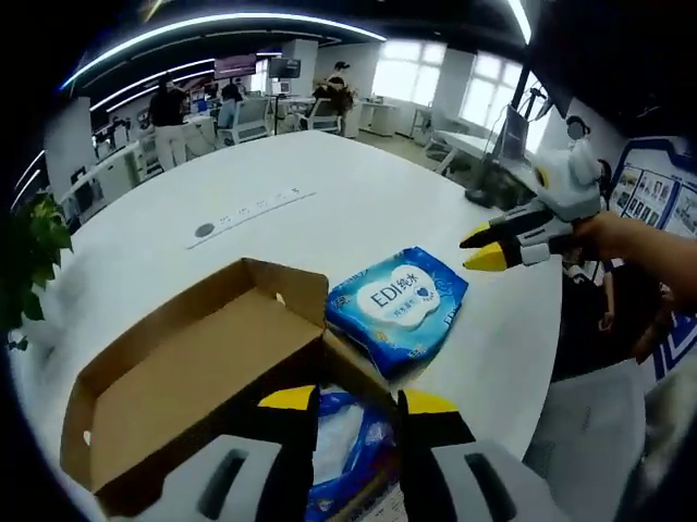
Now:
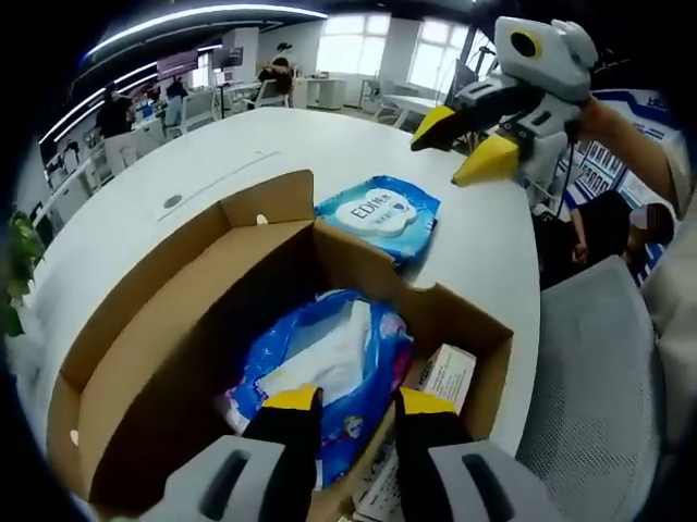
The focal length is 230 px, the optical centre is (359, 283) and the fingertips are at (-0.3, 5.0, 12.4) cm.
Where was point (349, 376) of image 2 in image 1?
[330, 469]
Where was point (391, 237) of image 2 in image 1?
[406, 331]
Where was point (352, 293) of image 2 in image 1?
[350, 397]
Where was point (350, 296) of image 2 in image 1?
[348, 400]
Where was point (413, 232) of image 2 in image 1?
[430, 325]
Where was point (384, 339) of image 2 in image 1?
[368, 445]
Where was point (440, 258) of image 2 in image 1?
[450, 358]
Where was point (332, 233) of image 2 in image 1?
[338, 349]
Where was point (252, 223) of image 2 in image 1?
[272, 294]
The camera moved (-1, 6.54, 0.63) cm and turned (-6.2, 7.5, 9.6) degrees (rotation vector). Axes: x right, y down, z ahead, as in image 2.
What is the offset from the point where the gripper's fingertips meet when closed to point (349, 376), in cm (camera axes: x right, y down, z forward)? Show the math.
Match in image 1: (330, 469)
Lens distortion: too large to triangulate
Estimated depth ≈ 12.2 cm
Right of the camera ≈ -0.5 cm
Down from the camera ≈ 5.2 cm
From the fingertips = (right, down, depth) - fingertips = (-0.5, 5.2, 12.2) - (-0.3, 5.0, 12.4) = (-0.2, 0.2, -0.2) cm
Between the fingers? yes
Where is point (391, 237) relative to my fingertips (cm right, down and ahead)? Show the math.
Match in image 1: (406, 331)
Lens distortion: small
Without the rotation = (406, 331) rotated by (6.2, -7.5, -9.6) degrees = (380, 299)
Shift in y = 299 - 237 = 62 px
Pixels from centre = 299 - 283 = 16 px
Depth = (focal length * move down - pixels from centre * move ahead) / shift = (230 * 6.54 - 16 * 0.63) / 62 = (1504.2 - 10.08) / 62 = 1494.12 / 62 = 24.1 cm
Right of the camera = (x - centre x) * depth / focal length = (391 - 359) * 24.1 / 230 = 3.4 cm
Down from the camera = (y - centre y) * depth / focal length = (237 - 283) * 24.1 / 230 = -4.8 cm
From the fingertips = (right, down, depth) - fingertips = (3.4, -4.8, 24.1) - (-0.3, 5.0, 12.4) = (3.7, -9.8, 11.7) cm
Between the fingers? no
